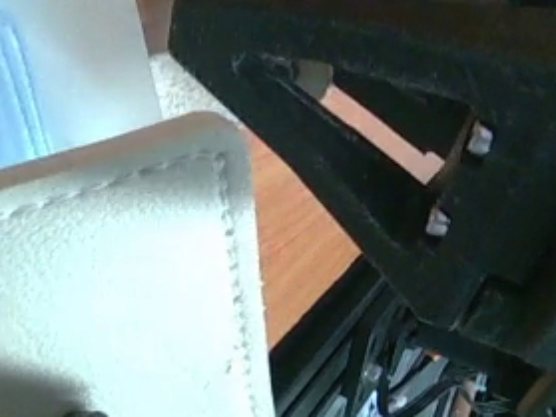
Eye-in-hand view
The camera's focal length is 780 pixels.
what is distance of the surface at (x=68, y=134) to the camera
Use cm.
15.2

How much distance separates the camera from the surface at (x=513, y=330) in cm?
13.7

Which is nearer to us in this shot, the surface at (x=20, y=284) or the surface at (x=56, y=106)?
surface at (x=20, y=284)

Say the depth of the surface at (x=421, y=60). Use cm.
12.1

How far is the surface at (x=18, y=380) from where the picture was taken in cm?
9.3

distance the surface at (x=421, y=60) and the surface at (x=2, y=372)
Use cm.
7.4

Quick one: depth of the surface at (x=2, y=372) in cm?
9.1

